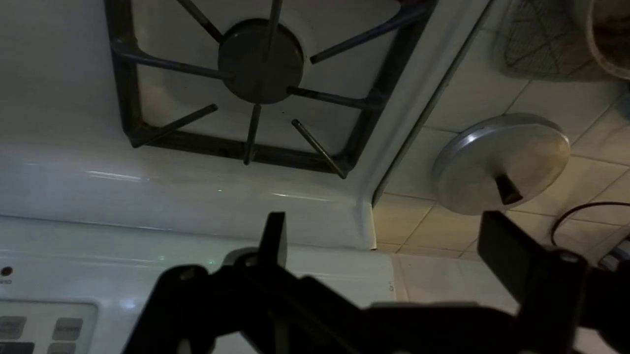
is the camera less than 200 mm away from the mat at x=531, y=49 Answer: no
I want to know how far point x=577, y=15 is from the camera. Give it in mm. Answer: 306 mm
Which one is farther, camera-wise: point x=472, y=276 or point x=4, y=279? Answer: point x=472, y=276
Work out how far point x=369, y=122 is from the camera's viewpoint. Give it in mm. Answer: 402 mm
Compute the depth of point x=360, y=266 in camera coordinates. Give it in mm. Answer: 379 mm
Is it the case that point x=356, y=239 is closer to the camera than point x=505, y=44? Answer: no
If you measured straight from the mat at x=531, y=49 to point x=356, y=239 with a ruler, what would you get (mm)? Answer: 276 mm
